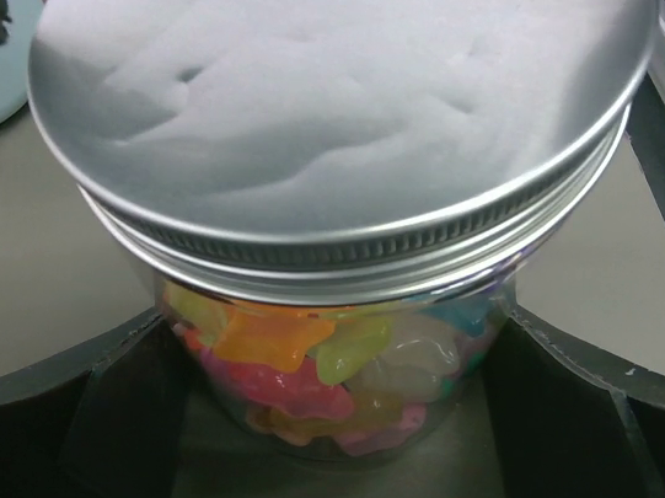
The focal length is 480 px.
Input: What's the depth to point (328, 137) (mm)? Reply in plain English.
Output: The photo places point (328, 137) at a depth of 53 mm.
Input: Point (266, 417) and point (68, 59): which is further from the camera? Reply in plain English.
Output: Of point (266, 417) and point (68, 59), the one sitting further away is point (266, 417).
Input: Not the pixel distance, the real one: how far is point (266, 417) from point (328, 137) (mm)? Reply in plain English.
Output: The distance separating point (266, 417) and point (328, 137) is roughly 73 mm.
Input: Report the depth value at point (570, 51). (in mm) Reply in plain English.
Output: From where the picture was taken, point (570, 51) is about 56 mm away.
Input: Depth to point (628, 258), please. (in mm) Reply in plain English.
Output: From the lens, point (628, 258) is about 163 mm away.
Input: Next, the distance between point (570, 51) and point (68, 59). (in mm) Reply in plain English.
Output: Point (570, 51) and point (68, 59) sit about 63 mm from each other.
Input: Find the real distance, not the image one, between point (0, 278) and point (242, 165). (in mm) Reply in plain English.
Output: As the crow flies, point (0, 278) to point (242, 165) is 150 mm.
